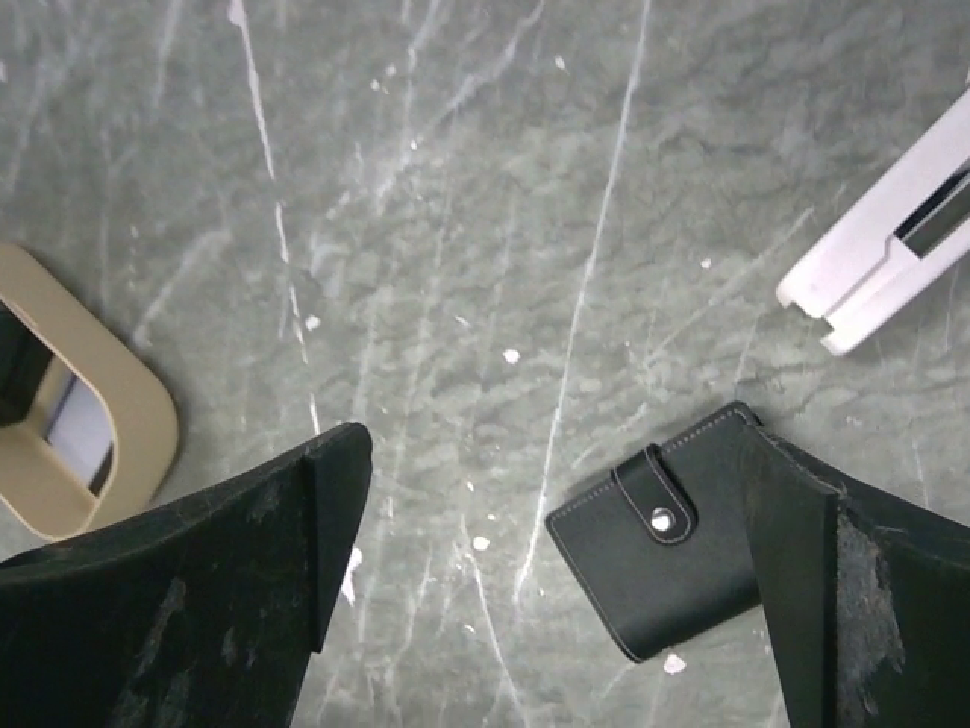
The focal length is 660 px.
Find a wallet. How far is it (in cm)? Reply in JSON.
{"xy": [647, 531], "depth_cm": 27.4}
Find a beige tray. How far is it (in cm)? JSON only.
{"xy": [49, 499], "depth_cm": 37.6}
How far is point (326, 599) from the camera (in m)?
0.125
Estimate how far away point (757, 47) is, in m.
0.261
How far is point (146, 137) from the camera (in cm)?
35.9
